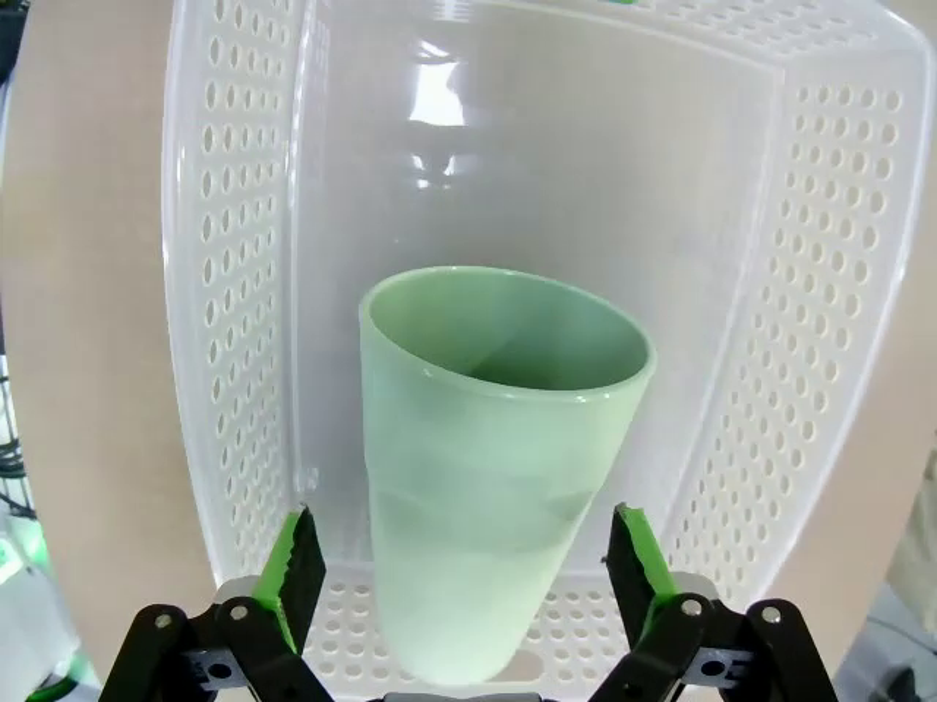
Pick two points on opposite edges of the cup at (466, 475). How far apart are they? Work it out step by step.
Real size ≈ 7.2 cm
Opposite edges: (368, 475), (606, 475)
Size in pixels = 606 - 368 = 238 px
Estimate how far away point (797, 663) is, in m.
0.078
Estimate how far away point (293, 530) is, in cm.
13.5
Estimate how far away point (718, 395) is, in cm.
24.1
